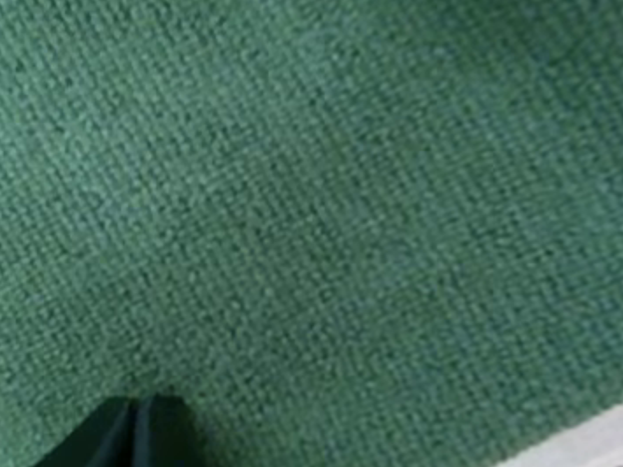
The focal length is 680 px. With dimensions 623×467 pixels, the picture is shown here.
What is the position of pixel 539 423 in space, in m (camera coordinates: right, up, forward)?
(0.033, -0.028, 0.105)

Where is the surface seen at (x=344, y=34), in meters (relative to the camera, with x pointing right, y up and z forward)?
(0.005, 0.030, 0.105)

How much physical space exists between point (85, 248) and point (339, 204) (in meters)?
0.042

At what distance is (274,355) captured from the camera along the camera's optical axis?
109 mm

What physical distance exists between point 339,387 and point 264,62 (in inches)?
2.05

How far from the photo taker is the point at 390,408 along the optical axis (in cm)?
10.7

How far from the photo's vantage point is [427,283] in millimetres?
107

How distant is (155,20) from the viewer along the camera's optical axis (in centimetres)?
10.7

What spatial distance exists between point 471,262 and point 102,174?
6.0cm

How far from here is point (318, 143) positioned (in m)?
0.107

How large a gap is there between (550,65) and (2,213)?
0.291ft

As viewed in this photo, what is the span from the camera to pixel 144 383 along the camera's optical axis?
0.110 metres

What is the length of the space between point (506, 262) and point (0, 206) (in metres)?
0.082

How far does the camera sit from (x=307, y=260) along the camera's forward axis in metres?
0.108

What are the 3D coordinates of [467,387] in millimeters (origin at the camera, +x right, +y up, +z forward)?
(23, -23, 106)

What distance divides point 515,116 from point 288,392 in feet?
0.179

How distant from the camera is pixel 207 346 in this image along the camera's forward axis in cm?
10.9

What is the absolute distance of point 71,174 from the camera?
108 millimetres
